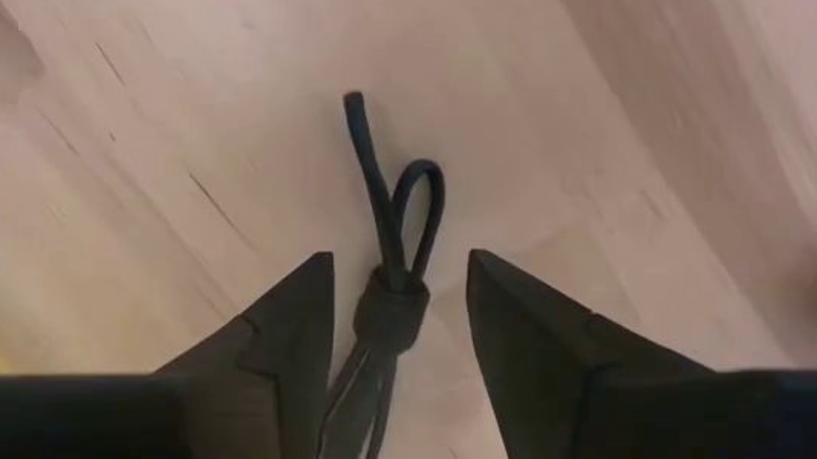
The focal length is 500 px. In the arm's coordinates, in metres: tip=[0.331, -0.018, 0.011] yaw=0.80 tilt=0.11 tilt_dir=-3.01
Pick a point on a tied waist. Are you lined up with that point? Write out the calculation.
Tied waist: pixel (392, 312)
Spot straight below the gripper: (404, 239)
Gap right in the picture ≈ -0.002 m
Gap up in the picture ≈ -0.020 m
Picture right, in the arm's axes = (cos(yaw), sin(yaw)) = (cos(0.80), sin(0.80)) = (0.697, 0.717)
Picture up, in the arm's axes = (-sin(yaw), cos(yaw)) = (-0.717, 0.697)
Move = gap right × picture right + gap up × picture up = -0.002 × (0.697, 0.717) + (-0.020) × (-0.717, 0.697) = (0.013, -0.015) m
New position = tip + move = (0.331, -0.018) + (0.013, -0.015) = (0.344, -0.033) m
Length of the move = √(0.013² + (-0.015)²) = 0.01985 m
Lined up (within 0.02 m)? 0.01985 < 0.02, so yes
